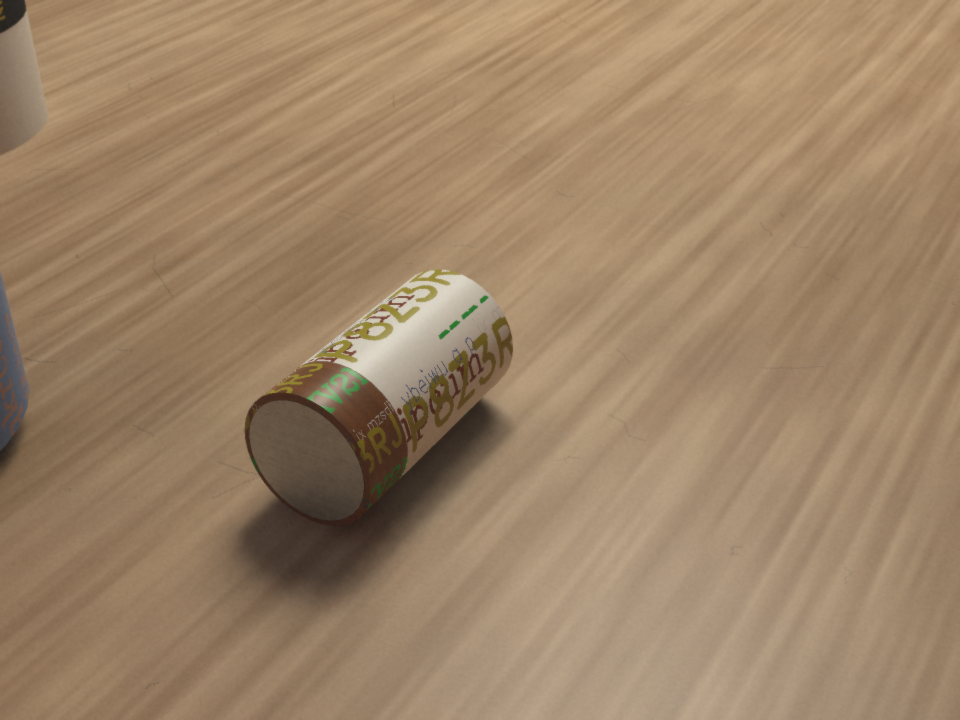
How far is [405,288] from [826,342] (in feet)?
0.377

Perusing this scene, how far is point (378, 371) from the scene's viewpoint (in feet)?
0.912

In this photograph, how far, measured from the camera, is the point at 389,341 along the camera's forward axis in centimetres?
28.6

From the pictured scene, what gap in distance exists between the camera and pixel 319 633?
0.256 meters

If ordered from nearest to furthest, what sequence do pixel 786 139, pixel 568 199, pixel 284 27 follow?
pixel 568 199, pixel 786 139, pixel 284 27

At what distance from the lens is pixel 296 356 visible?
0.342 m

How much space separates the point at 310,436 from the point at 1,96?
9.70 inches

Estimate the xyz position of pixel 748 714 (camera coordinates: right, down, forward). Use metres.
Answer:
(0.049, 0.064, 0.237)

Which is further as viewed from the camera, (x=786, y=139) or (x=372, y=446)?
(x=786, y=139)

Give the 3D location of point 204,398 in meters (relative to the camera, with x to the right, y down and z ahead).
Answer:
(-0.069, 0.010, 0.326)

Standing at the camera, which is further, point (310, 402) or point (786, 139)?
point (786, 139)

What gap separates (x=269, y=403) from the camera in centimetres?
27.3

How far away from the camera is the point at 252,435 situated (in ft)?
0.921

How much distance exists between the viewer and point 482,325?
30.3cm

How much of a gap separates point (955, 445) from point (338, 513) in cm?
14.3

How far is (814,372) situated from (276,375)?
13.7 centimetres

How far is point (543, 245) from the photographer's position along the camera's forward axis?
1.289ft

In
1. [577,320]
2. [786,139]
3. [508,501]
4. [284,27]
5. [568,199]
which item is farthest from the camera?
[284,27]

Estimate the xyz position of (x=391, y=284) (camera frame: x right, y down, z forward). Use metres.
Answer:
(-0.025, -0.022, 0.374)

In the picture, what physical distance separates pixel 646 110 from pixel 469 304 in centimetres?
20.6

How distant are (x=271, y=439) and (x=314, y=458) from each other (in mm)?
11

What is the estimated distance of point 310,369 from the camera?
27.7cm

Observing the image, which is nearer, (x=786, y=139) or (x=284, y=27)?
(x=786, y=139)
